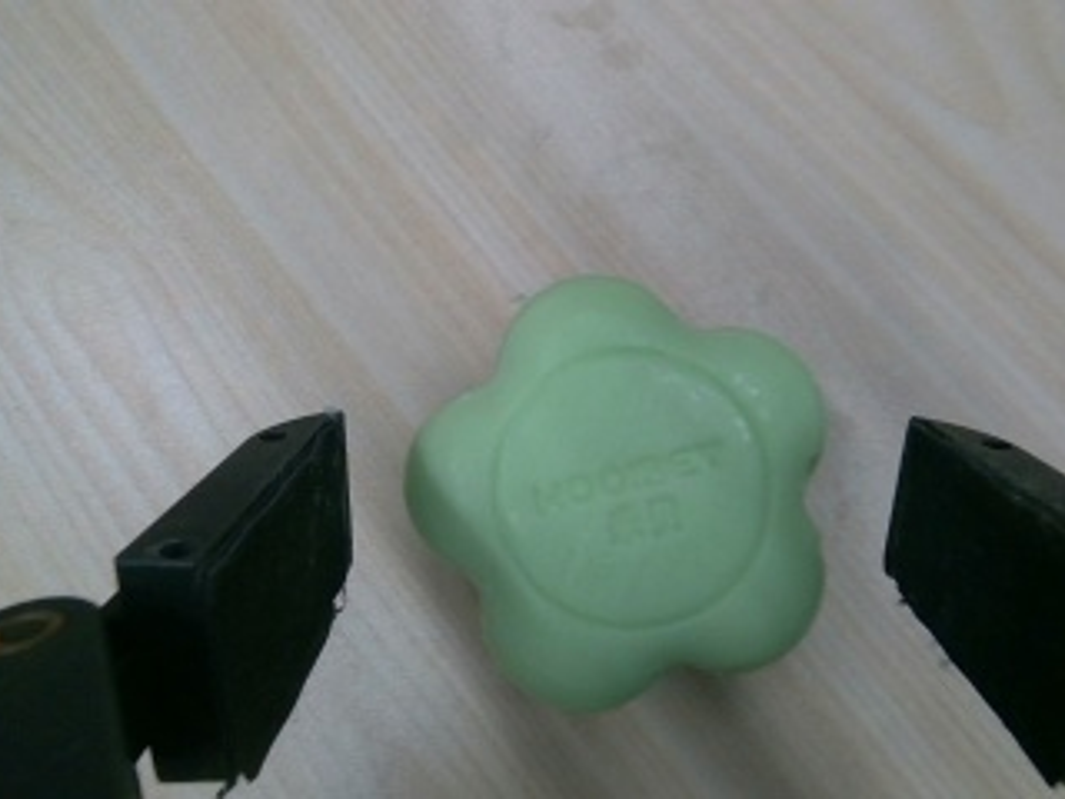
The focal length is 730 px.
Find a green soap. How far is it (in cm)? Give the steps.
Pixel: (610, 471)
Edges: (610, 705), (619, 282)
Size in pixels = √((619 − 610)² + (705 − 282)²) = 423 px
True size ≈ 6.1 cm
Depth = focal length × true size ÷ size in pixels = 730 × 6.1 ÷ 423 = 10.5 cm
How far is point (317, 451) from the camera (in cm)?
8.5
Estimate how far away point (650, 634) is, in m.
0.100
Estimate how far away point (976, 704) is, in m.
0.133
